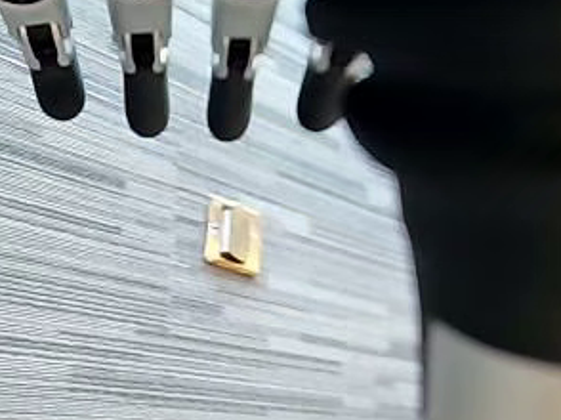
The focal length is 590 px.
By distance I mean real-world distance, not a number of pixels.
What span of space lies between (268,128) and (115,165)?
30.2cm

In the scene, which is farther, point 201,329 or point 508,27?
point 201,329

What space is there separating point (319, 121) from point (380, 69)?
98 millimetres

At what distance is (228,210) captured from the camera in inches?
36.09

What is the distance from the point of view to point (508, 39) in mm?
54

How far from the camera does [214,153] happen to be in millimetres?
920

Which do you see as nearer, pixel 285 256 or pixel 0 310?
pixel 0 310

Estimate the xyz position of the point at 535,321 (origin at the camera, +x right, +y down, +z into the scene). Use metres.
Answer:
(0.026, 0.012, 0.063)

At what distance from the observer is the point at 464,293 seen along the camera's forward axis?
0.067m

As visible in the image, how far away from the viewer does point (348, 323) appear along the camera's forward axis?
1068 mm

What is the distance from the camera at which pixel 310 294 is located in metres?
1.012

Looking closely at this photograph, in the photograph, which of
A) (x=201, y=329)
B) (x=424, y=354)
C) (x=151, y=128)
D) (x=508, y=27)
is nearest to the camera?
(x=508, y=27)

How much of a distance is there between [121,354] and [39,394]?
11.4 centimetres

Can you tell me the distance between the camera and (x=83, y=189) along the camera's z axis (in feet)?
2.483

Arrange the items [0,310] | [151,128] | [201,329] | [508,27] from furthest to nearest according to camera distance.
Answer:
[201,329], [0,310], [151,128], [508,27]

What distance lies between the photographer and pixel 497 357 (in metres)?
0.067

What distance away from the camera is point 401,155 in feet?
0.215

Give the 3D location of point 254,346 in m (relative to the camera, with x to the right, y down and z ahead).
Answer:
(-0.041, 0.209, 0.907)

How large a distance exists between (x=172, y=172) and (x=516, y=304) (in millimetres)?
818

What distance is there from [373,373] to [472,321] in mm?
1075

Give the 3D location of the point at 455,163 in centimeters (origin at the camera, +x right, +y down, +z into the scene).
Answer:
(1.7, -0.5, 6.1)

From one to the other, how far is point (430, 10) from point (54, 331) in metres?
0.721

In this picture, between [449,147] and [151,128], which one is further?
[151,128]
